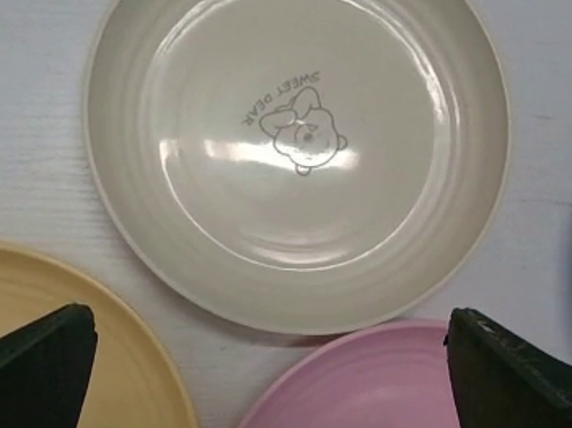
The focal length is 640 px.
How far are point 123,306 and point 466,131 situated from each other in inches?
7.52

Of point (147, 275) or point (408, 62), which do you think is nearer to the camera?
point (147, 275)

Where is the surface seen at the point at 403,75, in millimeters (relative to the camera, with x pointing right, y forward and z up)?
(59, 328, 70)

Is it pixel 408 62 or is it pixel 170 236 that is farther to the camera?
pixel 408 62

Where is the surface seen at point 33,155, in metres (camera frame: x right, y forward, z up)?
(-0.115, 0.292, 0.026)

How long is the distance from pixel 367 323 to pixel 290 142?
3.71 inches

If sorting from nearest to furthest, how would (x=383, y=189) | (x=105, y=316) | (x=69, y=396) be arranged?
(x=69, y=396), (x=105, y=316), (x=383, y=189)

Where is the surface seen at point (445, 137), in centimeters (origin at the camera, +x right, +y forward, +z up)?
(8.1, 32.8, 3.9)

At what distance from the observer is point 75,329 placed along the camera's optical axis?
0.139m

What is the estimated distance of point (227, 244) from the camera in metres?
0.301

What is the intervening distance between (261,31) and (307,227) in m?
0.098

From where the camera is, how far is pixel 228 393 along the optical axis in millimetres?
292

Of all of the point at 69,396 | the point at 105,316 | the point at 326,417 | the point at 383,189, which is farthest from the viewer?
the point at 383,189

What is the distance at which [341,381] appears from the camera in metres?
0.299

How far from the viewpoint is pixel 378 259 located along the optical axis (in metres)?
0.312

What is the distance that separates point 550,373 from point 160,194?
0.743 ft

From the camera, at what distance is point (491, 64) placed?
31.6cm

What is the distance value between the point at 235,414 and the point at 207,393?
1.6cm

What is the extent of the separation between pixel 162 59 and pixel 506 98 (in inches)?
6.55

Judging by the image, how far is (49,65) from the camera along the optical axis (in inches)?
11.78

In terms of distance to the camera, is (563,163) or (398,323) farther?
(563,163)

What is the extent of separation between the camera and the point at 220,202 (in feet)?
0.994

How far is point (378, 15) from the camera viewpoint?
0.330 m
